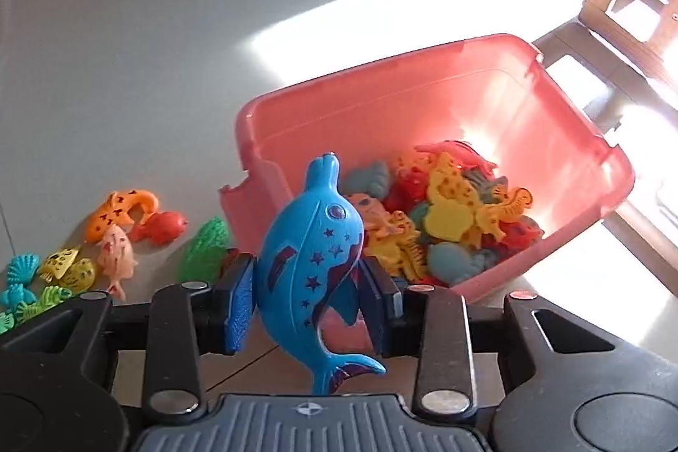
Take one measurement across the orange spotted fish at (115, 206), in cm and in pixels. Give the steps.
True size ≈ 3.8 cm
Endpoints: (110, 193), (124, 229)
Apparent size = √((124 − 110)² + (229 − 193)²) = 39 px
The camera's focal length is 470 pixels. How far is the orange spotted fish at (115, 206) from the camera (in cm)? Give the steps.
Depth = focal length × true size ÷ apparent size = 470 × 3.8 ÷ 39 = 45.8 cm
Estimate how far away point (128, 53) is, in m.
0.599
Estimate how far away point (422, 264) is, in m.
0.390
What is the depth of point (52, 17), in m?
0.653
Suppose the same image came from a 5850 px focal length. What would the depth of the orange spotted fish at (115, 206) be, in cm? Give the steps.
Depth = focal length × true size ÷ apparent size = 5850 × 3.8 ÷ 39 = 570.0 cm
